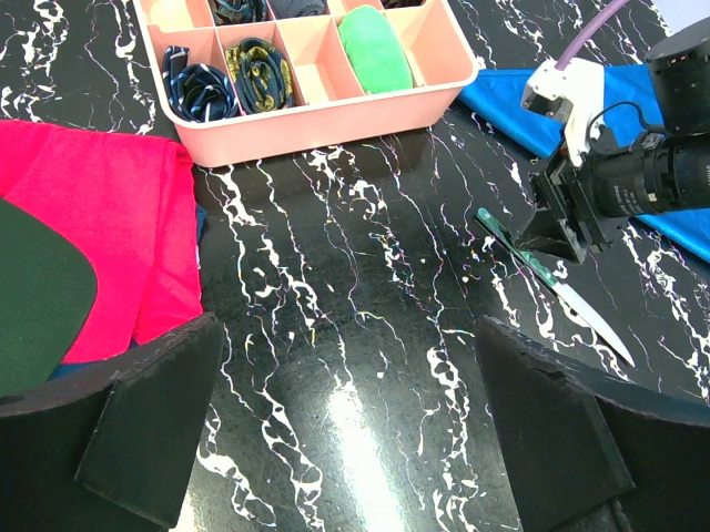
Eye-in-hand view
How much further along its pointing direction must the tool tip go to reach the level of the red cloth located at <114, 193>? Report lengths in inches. 8.1
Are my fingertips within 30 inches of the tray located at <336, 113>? yes
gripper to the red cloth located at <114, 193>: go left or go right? left
